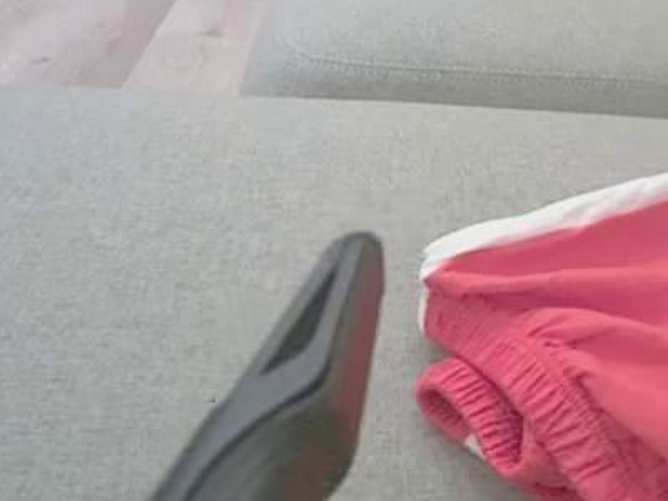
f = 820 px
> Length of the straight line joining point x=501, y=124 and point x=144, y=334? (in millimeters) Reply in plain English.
Just about 257 mm.
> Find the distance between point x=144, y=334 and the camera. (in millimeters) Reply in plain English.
It's about 315 mm away.
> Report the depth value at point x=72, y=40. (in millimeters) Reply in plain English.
Depth: 1589 mm.
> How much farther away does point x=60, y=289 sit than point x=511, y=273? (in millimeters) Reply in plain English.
It's 69 mm deeper.
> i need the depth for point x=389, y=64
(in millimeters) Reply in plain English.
That's 667 mm.
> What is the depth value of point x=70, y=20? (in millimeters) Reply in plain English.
Maybe 1674 mm.
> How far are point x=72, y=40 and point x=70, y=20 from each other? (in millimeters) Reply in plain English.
Estimated: 108 mm.
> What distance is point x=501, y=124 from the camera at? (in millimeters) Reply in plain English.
483 mm or so.
